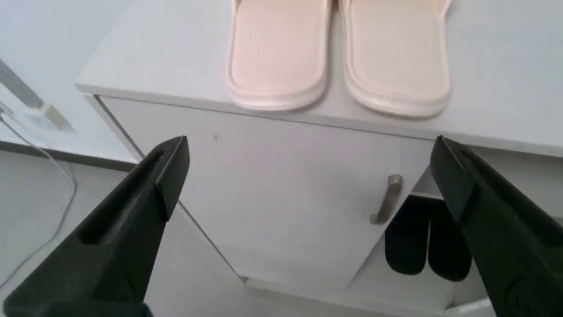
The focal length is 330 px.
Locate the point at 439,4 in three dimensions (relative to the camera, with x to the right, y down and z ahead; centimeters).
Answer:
(12.3, -12.0, 25.6)

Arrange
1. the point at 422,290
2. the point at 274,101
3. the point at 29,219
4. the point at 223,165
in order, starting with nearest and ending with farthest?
the point at 274,101 → the point at 223,165 → the point at 422,290 → the point at 29,219

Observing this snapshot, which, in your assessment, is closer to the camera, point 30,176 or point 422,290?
point 422,290

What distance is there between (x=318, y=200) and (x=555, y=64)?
218 mm

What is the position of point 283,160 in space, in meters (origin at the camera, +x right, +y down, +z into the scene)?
(0.002, 0.002, 0.282)

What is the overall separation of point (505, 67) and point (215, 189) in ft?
0.915

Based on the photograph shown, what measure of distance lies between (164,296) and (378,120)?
36.13 inches

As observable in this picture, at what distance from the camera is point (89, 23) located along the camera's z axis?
60.0cm

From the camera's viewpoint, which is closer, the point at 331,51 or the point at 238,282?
the point at 331,51

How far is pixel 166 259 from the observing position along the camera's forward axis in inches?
38.64

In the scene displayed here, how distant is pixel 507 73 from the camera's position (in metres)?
0.224

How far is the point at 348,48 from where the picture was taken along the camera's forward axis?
23.4 centimetres

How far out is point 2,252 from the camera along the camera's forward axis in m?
1.043

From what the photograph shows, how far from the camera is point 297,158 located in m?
0.275

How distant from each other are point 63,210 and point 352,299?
0.943 m

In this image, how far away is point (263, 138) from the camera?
258 millimetres

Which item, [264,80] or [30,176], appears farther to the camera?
[30,176]

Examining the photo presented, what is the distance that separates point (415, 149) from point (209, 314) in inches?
33.44

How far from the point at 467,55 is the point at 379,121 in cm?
8.7

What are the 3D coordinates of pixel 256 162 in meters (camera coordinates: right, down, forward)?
(-0.021, 0.003, 0.294)

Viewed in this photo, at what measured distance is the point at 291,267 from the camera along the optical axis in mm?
594

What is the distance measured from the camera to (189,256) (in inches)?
38.71

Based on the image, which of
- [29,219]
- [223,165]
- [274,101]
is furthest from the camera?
[29,219]
